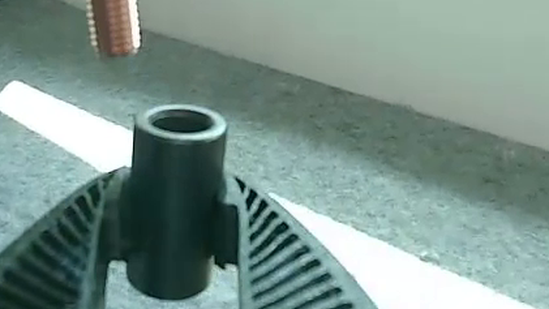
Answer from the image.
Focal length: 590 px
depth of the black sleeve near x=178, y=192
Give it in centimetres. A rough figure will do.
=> The depth is 11cm.
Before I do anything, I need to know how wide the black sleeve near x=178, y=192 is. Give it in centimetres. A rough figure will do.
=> The black sleeve near x=178, y=192: about 2cm.
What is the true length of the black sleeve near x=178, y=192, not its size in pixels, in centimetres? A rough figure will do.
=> 4cm.
